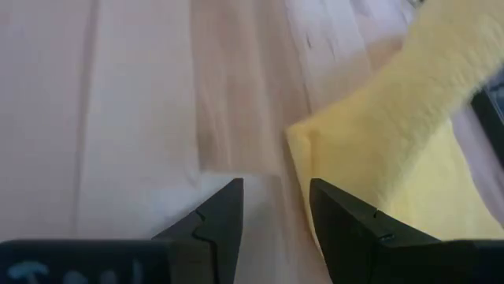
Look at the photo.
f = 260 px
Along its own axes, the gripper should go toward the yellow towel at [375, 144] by 4.8 cm to the right and 1.2 cm up.
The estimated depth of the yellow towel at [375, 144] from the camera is 12.2 cm.
